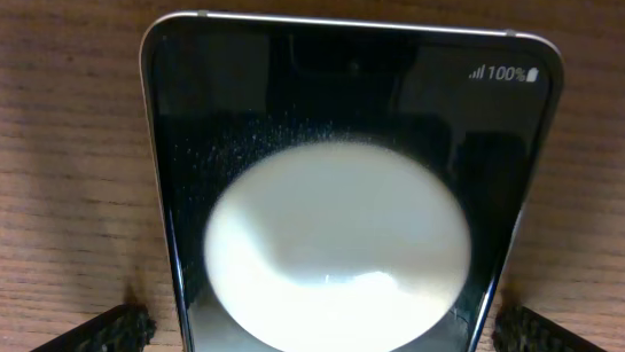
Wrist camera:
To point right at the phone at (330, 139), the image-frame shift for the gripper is up.
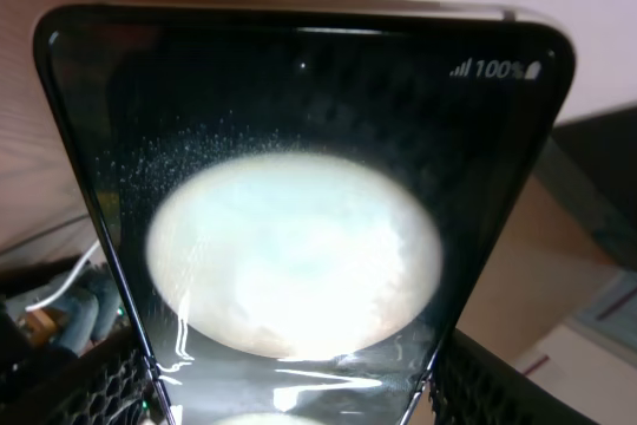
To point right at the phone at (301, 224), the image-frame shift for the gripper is up.
